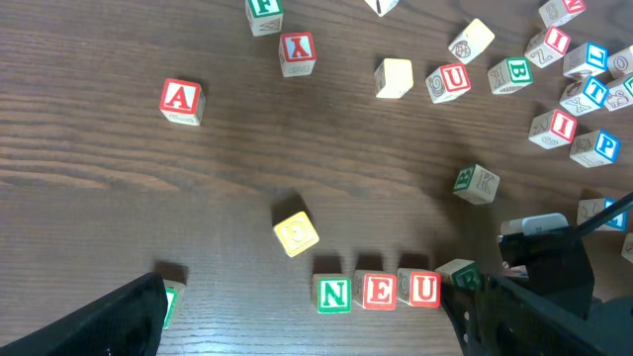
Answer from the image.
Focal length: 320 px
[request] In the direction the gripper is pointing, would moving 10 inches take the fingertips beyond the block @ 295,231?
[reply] Yes.
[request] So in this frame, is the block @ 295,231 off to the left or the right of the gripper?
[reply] Left.
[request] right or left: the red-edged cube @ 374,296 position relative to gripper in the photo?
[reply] Right.
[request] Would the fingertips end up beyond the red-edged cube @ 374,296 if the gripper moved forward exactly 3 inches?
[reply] No.
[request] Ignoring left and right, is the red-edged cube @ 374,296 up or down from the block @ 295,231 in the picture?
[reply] Down.
